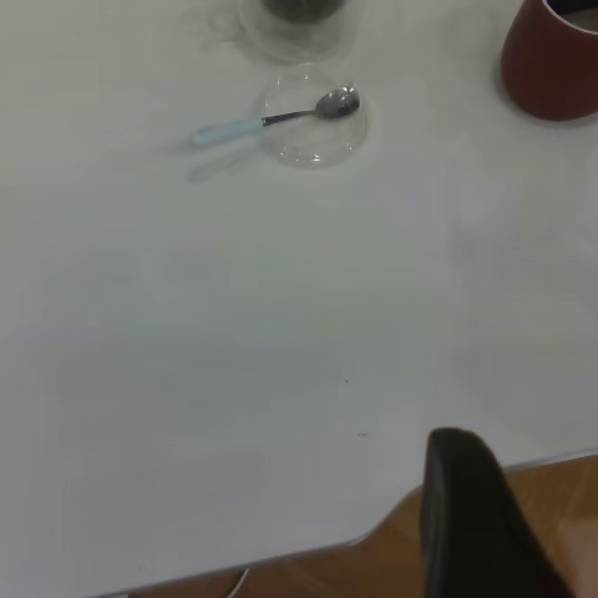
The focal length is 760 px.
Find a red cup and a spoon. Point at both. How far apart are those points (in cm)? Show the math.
Red cup: at (566, 65), depth ≈ 52.9 cm
Spoon: at (341, 102), depth ≈ 57.6 cm
Offset in the image plane ≈ 15.0 cm
Depth offset = 57.6 - 52.9 = 4.7 cm
Total distance = sqrt(offset in the image plane^2 + depth offset^2) = sqrt(15.0^2 + 4.7^2) = 15.7 cm
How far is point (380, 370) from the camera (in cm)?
49.0
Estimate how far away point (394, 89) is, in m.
0.586
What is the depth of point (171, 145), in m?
0.566
